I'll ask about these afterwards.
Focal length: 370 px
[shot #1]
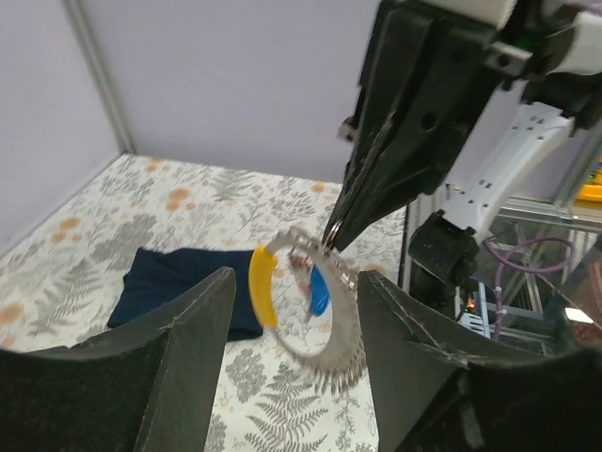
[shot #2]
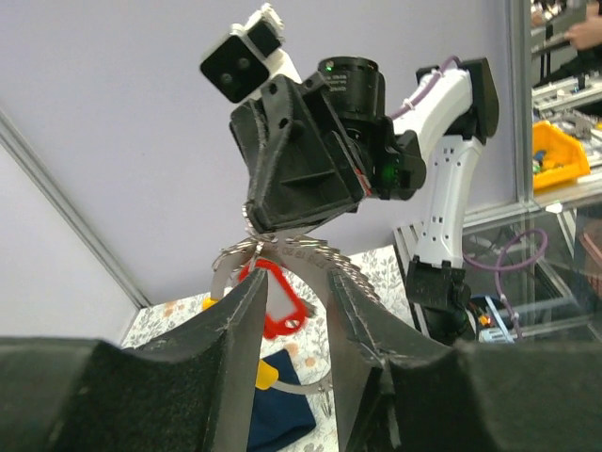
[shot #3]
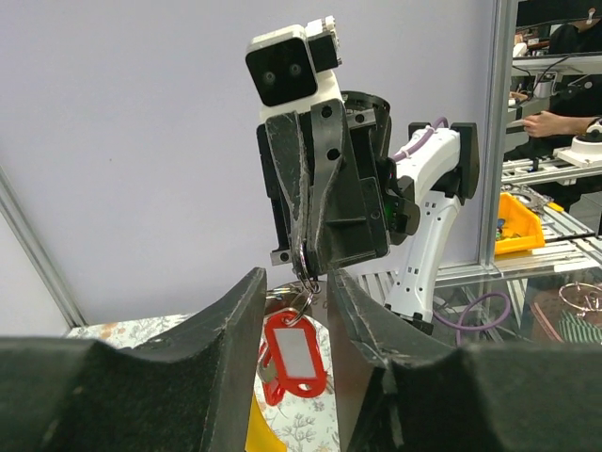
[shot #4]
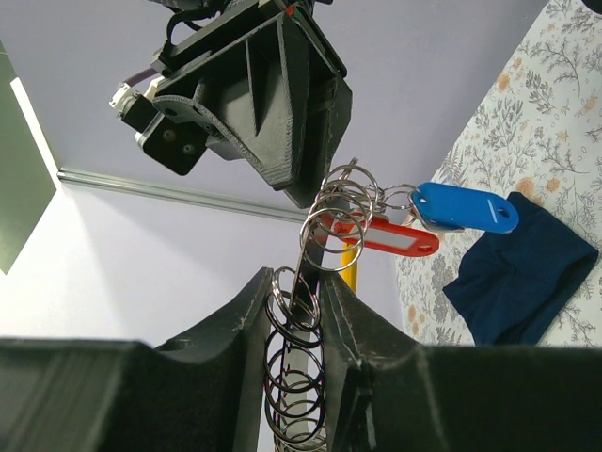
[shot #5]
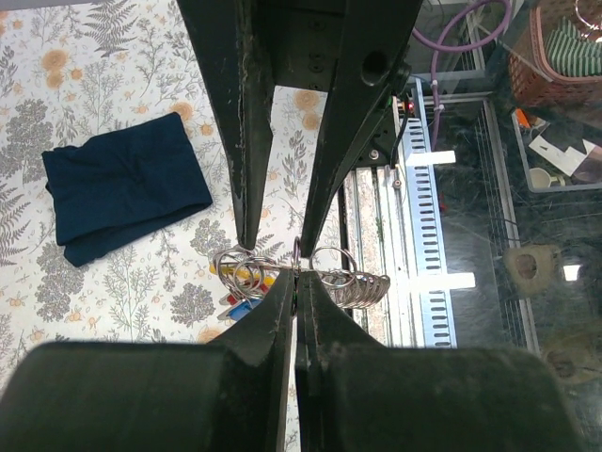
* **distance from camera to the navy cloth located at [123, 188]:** 524 millimeters.
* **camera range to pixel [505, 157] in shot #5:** 522 millimeters.
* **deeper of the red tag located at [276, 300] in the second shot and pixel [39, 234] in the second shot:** Pixel [39, 234] in the second shot.
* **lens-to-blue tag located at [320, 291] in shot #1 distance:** 221 millimeters.
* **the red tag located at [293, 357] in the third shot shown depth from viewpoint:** 155 millimeters.
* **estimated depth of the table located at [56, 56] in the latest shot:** 632 millimeters.
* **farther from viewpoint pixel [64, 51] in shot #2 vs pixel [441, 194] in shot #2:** Pixel [64, 51] in shot #2.
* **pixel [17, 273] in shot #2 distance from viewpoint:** 735 millimeters.
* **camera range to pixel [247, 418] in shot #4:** 62 millimeters.
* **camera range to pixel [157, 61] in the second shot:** 701 millimeters.
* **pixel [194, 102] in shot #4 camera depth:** 188 millimeters.
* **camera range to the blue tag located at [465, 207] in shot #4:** 155 millimeters.
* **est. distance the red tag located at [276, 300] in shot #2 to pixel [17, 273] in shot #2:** 795 millimeters.
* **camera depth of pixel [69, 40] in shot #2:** 685 millimeters.
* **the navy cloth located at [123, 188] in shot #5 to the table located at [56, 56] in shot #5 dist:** 318 millimeters.
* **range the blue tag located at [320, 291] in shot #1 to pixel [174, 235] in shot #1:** 543 millimeters.
